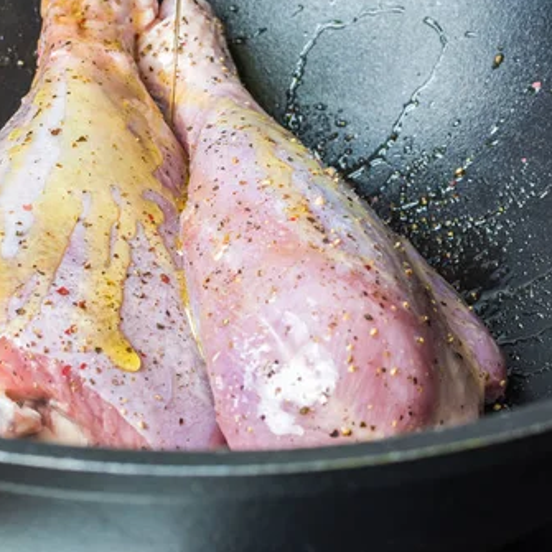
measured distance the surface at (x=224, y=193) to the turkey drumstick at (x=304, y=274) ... 6.5 cm
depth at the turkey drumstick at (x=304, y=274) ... 55.7 cm
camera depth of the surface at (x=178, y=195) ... 64.3 cm
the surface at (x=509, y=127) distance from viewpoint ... 69.4 cm
